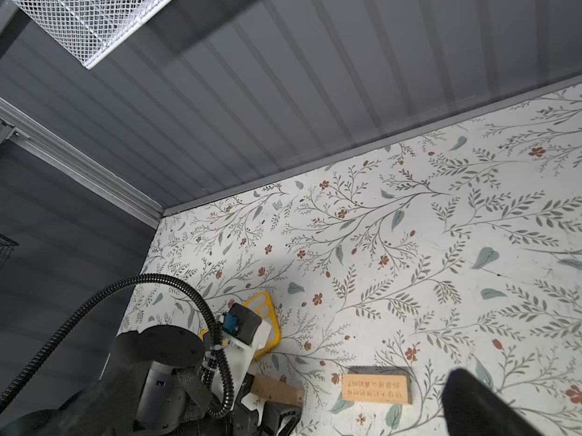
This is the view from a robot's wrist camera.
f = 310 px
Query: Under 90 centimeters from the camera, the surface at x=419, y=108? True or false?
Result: true
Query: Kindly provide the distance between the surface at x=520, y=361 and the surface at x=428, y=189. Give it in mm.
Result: 216 millimeters
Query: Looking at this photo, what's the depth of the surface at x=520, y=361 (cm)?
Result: 30.3 centimeters
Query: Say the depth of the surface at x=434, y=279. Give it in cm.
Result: 38.1 centimeters
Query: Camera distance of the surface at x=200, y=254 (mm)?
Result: 670 millimeters
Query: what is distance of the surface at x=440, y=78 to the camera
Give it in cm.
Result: 45.0 centimeters
